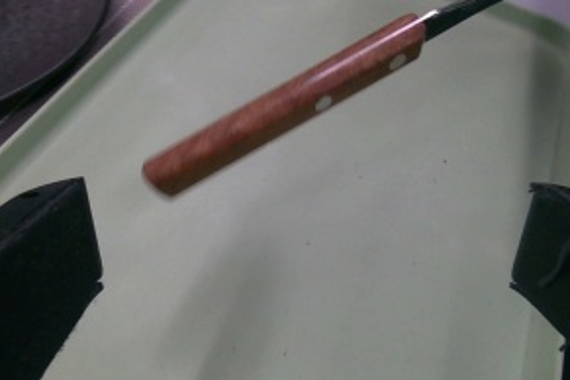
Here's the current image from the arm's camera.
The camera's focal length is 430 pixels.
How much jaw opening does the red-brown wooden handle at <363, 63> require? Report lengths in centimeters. Close to 1.3 cm.
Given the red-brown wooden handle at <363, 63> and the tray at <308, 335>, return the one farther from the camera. Looks like the tray.
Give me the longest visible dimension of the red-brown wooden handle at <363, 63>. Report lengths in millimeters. Maybe 97 mm.
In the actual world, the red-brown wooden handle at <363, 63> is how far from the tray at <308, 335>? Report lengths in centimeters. Roughly 11.1 cm.
